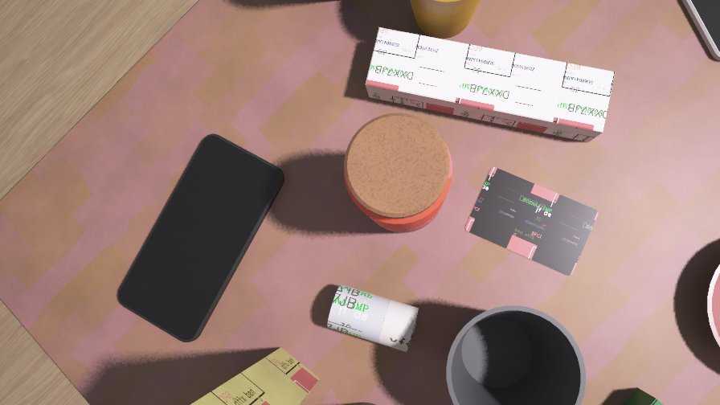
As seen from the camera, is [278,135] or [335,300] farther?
[278,135]

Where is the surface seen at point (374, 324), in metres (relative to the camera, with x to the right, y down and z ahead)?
(0.010, 0.087, 0.412)

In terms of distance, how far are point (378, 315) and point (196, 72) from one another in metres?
0.248

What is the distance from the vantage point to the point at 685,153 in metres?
0.434

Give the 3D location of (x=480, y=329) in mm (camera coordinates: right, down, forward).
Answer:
(90, 94, 433)

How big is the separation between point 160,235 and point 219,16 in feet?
0.614

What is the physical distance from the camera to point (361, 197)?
0.318 metres

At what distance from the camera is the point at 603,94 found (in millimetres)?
409

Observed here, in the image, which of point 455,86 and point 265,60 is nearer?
point 455,86

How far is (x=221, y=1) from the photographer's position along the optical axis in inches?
19.04

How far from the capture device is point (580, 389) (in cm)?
34.2

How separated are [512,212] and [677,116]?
0.143 m

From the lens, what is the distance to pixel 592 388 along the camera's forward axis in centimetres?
42.4

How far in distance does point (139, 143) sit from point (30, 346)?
3.548 feet

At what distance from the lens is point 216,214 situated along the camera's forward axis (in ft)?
1.501

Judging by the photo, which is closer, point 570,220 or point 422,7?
point 422,7

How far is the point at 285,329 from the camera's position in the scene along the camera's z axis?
451 mm
